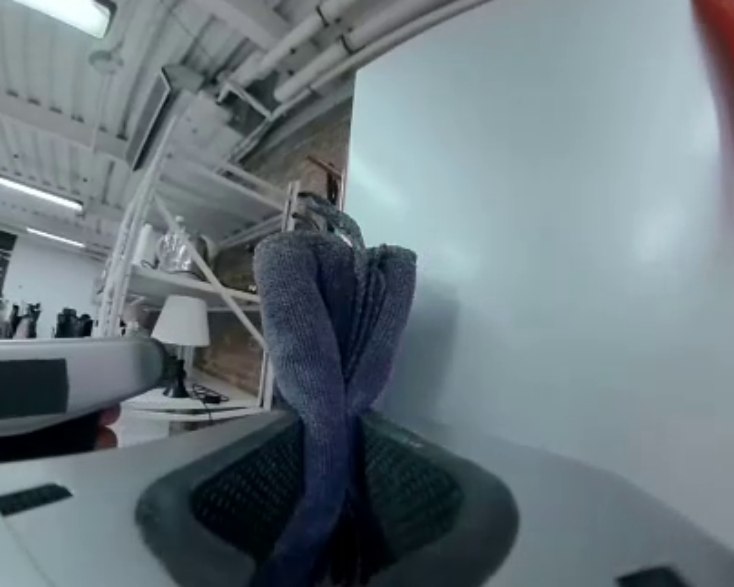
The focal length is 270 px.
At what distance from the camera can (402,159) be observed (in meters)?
0.150

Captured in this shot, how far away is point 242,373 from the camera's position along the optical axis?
1.278 metres

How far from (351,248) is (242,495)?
9.2 centimetres

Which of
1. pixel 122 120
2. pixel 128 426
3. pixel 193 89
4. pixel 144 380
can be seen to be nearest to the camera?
pixel 144 380

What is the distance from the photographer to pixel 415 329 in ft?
0.418

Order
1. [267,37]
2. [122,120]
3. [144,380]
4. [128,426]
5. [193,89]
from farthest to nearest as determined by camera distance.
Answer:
[122,120] → [193,89] → [267,37] → [128,426] → [144,380]

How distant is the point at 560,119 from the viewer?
0.328ft

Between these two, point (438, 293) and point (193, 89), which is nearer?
point (438, 293)

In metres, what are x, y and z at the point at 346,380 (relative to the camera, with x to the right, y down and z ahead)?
(-0.008, 0.033, 0.102)

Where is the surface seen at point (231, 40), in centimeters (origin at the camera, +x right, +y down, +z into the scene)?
(-74.4, -145.9, 109.8)

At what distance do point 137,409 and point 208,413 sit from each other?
23.4cm

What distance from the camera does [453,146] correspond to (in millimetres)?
132

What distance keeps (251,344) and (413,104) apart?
4.349 ft

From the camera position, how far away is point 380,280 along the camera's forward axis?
105 millimetres

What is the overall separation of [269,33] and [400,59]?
141.7cm

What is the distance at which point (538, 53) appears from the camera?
0.107m

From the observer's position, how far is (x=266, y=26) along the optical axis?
3.052 feet

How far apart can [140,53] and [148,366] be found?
2.215 metres

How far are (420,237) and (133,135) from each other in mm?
2516

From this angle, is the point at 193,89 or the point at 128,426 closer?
the point at 128,426

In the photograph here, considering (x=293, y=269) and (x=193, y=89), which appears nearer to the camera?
(x=293, y=269)

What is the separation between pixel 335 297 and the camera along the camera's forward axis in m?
0.103

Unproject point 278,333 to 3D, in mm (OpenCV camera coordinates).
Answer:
(-32, 15, 97)
